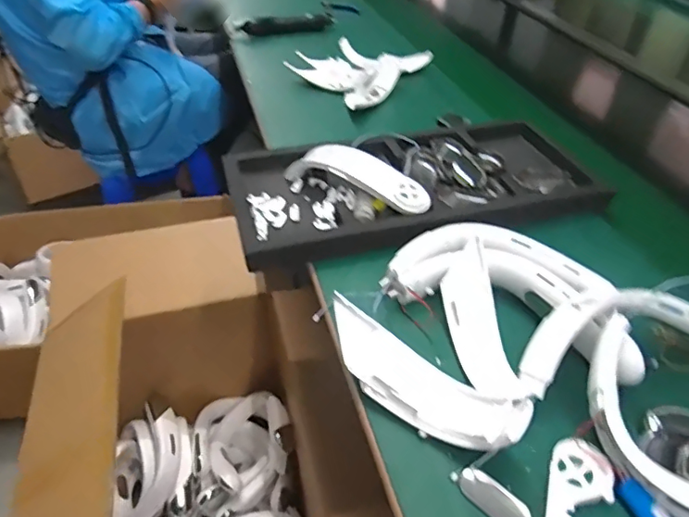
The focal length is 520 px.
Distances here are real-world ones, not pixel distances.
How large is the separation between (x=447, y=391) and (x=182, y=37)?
124.2cm

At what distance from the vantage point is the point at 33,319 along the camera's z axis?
3.569ft

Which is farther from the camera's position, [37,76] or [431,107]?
[37,76]

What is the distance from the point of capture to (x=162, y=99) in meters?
1.220

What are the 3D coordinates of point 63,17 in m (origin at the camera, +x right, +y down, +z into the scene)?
(-0.557, -0.478, 1.037)

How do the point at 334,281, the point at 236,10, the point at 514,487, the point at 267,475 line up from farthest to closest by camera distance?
the point at 236,10 > the point at 267,475 > the point at 334,281 > the point at 514,487

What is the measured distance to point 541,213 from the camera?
24.68 inches

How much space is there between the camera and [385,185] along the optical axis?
1.992 ft

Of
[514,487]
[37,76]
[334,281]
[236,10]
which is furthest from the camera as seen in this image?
[236,10]

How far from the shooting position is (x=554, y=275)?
506 millimetres

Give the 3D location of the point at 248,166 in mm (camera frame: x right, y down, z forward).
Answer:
(-124, -120, 679)

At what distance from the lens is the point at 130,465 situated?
3.152 ft

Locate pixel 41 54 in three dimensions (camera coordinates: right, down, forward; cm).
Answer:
(-66.0, -44.4, 113.7)

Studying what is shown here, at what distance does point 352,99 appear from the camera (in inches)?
32.50

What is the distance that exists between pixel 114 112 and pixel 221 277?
53.8cm

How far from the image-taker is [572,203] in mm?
640

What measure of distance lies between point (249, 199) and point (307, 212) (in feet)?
0.239

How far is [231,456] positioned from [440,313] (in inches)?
26.58

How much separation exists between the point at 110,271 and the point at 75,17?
54.2cm

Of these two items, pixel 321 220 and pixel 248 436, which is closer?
pixel 321 220

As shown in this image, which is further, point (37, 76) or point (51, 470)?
point (37, 76)

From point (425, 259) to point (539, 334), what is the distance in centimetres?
13.0

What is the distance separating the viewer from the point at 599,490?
0.387 m
